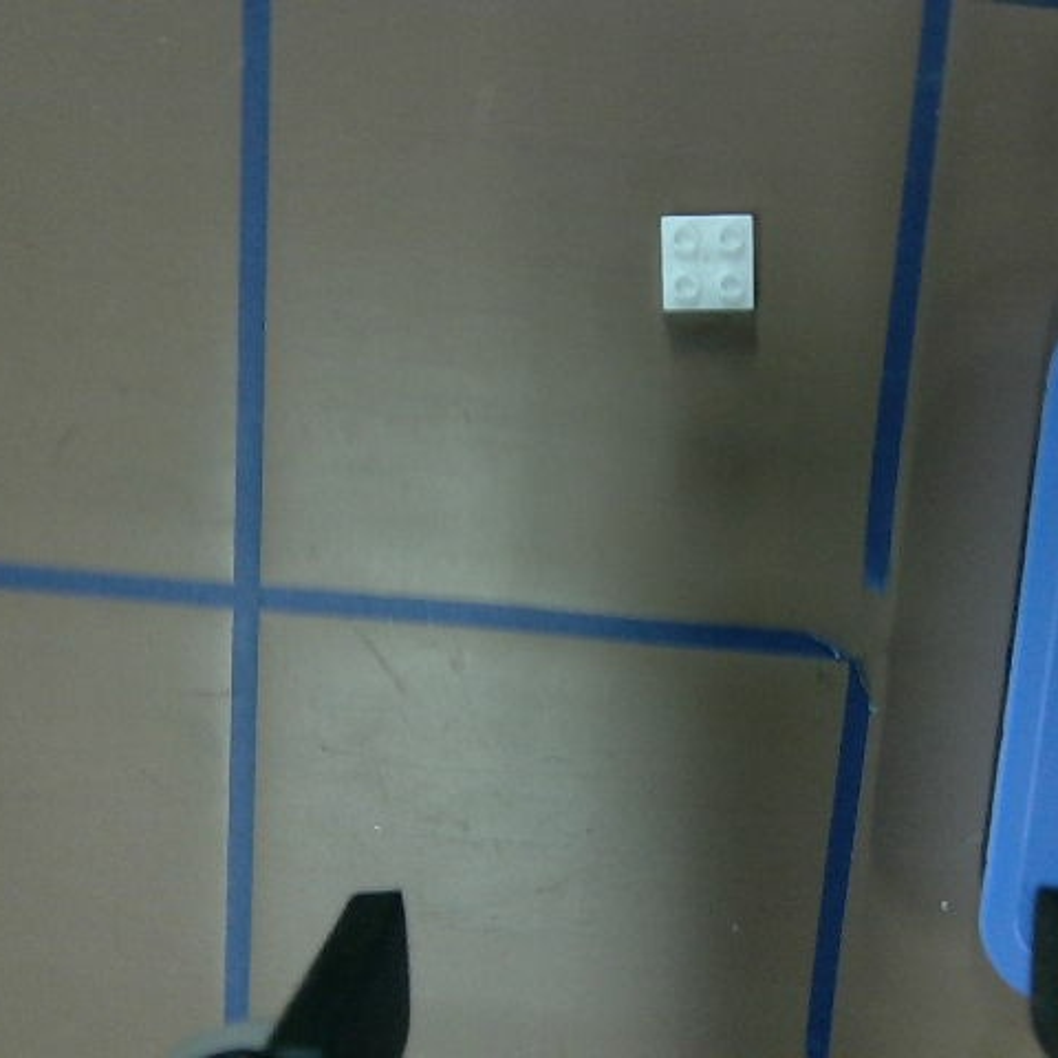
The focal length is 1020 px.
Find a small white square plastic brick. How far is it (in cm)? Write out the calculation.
Location: (706, 252)
Edge pixels: (708, 214), (708, 311)
Size in the image = 311 − 214 = 97 px
True size ≈ 3.5 cm
Depth = focal length × true size / size in the image = 1020 × 3.5 / 97 = 36.8 cm
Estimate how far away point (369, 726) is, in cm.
41.0
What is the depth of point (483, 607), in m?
0.403
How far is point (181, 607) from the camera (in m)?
0.403
